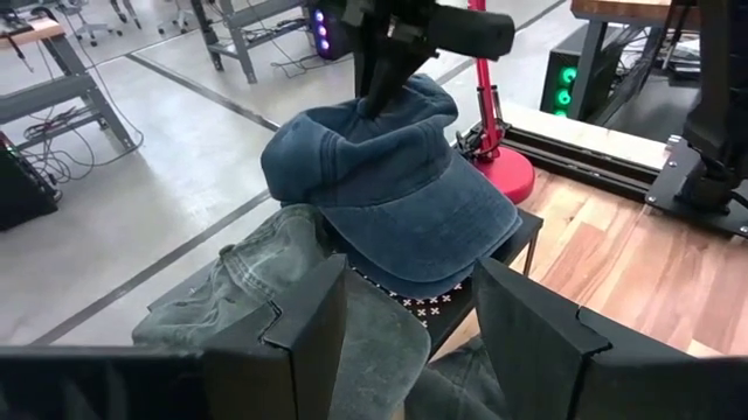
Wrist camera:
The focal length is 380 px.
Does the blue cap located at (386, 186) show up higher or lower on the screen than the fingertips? higher
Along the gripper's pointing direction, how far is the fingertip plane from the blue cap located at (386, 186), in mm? 213 mm
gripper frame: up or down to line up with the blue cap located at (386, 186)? down
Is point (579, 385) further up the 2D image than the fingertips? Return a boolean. false
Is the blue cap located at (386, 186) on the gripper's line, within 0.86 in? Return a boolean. false
